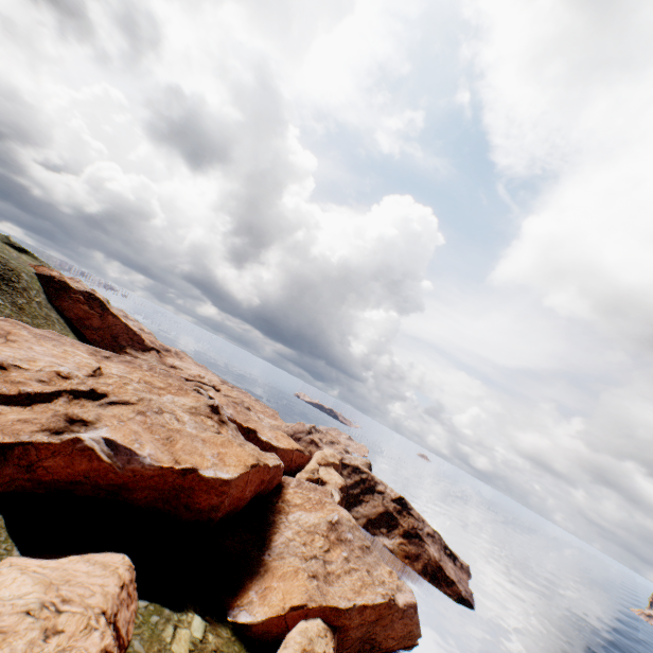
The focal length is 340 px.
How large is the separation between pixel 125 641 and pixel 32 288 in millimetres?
56057

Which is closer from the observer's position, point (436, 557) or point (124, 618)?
point (124, 618)

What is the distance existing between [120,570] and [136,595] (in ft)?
10.6

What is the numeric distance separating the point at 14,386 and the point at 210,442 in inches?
806

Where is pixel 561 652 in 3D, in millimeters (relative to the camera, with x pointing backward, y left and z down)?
(-66781, -45907, 63993)

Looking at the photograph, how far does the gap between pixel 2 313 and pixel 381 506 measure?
76.6 m

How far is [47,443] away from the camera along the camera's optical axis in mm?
26296

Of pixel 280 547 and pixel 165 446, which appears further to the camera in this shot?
pixel 280 547

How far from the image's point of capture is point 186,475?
34161mm

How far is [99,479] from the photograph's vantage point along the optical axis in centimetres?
2915

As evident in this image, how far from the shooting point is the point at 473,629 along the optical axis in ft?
188

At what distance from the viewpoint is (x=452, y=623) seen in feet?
182

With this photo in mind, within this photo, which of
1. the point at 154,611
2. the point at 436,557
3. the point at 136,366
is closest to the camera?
the point at 154,611

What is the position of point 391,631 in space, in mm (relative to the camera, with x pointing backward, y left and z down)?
(-37751, -7210, 34001)

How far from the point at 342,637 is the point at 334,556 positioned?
9184mm

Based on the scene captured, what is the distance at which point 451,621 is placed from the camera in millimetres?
55796

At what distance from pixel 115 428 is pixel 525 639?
82.0 meters

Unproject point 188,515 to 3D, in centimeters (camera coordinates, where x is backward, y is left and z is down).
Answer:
(-3735, 1536, 2104)

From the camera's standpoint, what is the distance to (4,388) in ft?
102

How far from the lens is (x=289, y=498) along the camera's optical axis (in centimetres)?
5478

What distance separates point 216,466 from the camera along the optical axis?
125ft

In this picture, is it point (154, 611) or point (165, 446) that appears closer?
point (154, 611)

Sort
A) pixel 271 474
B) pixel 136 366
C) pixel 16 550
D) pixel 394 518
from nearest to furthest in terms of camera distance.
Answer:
pixel 16 550 < pixel 271 474 < pixel 136 366 < pixel 394 518
